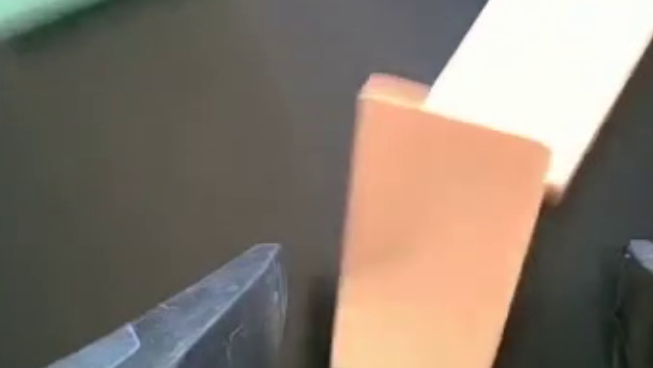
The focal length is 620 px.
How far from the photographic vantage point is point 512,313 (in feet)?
0.371

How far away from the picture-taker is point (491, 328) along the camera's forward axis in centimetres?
10.3

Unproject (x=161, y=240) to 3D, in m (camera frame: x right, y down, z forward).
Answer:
(-0.034, 0.012, 0.136)

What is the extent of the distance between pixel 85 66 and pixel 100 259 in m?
0.047

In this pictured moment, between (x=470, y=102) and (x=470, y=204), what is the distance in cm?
2.0

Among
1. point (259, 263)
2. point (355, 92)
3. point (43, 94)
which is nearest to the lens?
point (259, 263)

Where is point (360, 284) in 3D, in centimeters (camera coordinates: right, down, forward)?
(0.6, 1.7, 11.0)

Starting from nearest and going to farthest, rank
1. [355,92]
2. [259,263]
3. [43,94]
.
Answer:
[259,263], [355,92], [43,94]

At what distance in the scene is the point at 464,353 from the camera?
0.345 feet

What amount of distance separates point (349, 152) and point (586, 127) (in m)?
0.048

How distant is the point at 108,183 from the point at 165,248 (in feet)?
0.070

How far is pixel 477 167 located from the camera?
0.325ft

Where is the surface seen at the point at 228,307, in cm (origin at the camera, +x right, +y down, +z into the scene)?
(-1.2, 1.6, 8.2)

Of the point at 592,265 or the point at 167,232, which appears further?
the point at 167,232

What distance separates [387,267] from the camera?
4.22 inches

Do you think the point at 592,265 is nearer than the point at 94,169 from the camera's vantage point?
Yes

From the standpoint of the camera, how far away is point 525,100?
0.347 feet

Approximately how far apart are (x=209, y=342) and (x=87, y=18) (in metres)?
0.110

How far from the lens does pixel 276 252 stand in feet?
0.341

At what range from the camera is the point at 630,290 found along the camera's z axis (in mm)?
94

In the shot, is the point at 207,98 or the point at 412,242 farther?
the point at 207,98

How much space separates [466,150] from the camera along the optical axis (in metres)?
0.099
